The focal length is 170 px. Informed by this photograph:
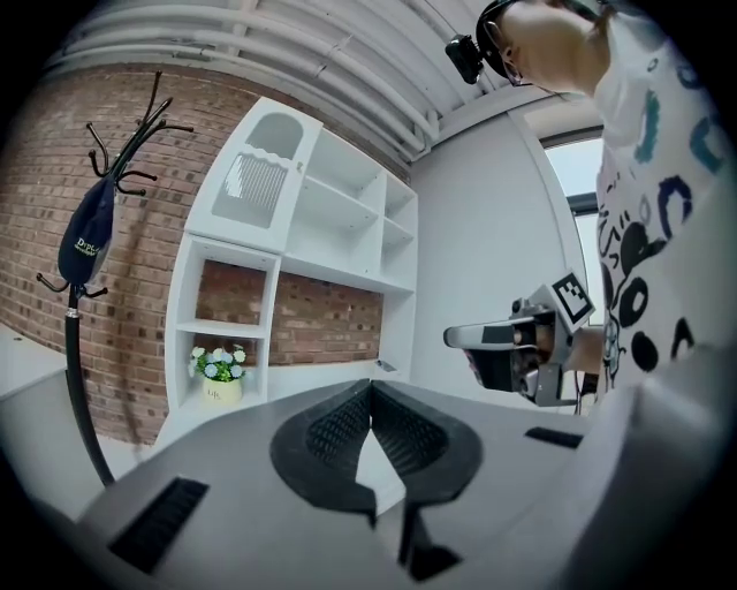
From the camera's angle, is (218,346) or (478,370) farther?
(218,346)

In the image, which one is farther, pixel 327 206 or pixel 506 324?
pixel 327 206

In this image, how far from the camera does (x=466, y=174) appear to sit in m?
1.108

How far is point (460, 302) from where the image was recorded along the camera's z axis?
3.471ft

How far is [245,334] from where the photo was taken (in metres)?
0.445

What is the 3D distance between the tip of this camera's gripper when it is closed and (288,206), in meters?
0.591

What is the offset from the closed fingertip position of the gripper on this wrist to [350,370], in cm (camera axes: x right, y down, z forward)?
(-10.7, 36.4, 79.8)

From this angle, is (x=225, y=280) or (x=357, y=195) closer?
(x=225, y=280)

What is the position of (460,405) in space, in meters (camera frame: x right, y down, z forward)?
(0.041, 0.049, 0.065)

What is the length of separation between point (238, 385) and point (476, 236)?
4.755 ft

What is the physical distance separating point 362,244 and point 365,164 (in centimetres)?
45.6

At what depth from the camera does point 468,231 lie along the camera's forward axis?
107.5cm

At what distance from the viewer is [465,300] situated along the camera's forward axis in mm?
1033

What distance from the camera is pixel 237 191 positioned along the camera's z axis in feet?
1.362

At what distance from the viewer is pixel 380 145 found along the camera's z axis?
4.288 ft

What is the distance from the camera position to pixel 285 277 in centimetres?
80.1

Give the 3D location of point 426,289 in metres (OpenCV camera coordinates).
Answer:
(0.433, -0.035, 1.263)

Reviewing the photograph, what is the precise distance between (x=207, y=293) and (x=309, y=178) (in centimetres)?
62.8

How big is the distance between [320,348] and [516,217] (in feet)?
4.613

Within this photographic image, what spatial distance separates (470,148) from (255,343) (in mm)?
2052

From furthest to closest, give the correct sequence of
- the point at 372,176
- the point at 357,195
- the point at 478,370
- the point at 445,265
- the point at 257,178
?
the point at 445,265 > the point at 357,195 > the point at 372,176 > the point at 257,178 > the point at 478,370

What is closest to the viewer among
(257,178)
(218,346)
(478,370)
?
(478,370)

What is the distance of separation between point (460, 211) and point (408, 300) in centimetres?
80.3

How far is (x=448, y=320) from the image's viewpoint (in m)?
1.097

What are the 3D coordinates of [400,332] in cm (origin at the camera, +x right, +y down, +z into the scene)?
(18.2, 22.0, 98.8)

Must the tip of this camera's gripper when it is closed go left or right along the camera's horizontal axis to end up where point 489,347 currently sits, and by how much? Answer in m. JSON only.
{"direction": "right", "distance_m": 0.126}

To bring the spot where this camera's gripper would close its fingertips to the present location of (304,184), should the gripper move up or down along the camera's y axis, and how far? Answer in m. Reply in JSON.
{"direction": "up", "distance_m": 0.493}
